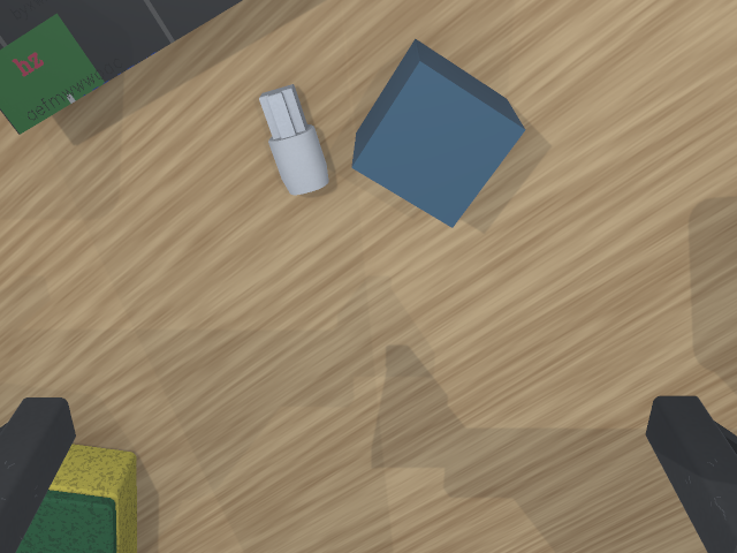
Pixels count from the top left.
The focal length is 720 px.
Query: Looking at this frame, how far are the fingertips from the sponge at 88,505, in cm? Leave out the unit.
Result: 22.3
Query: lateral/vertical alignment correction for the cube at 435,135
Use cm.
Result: 2.3 right; 1.0 up
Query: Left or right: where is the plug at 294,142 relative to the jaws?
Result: left
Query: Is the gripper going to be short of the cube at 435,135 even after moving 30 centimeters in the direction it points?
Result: no
